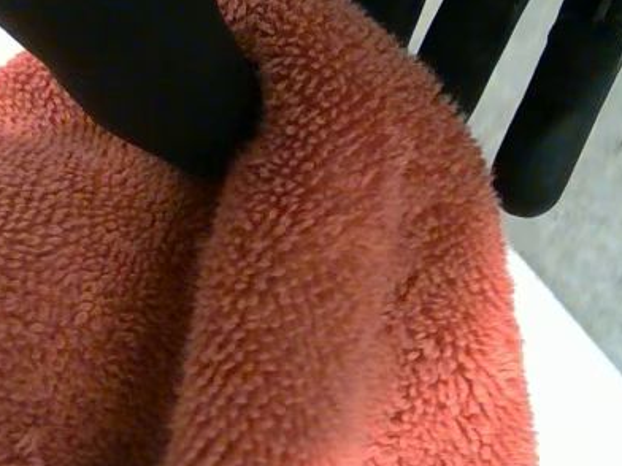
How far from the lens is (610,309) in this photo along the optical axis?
0.61 meters

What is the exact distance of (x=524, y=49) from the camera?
2.133ft

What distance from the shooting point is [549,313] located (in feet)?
1.95

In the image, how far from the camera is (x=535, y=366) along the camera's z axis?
49.2 centimetres

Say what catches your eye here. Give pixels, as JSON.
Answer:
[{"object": "towel", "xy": [305, 374]}]

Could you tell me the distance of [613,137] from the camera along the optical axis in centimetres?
59.9
